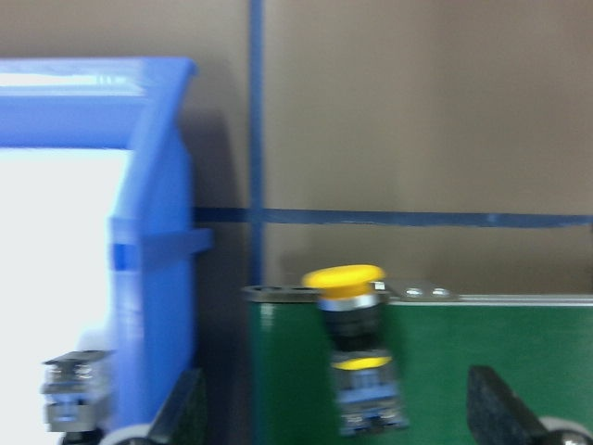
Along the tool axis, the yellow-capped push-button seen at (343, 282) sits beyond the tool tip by 0.072 metres.
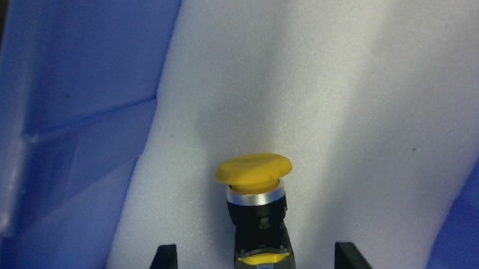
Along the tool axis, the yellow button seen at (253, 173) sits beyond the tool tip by 0.019 metres.
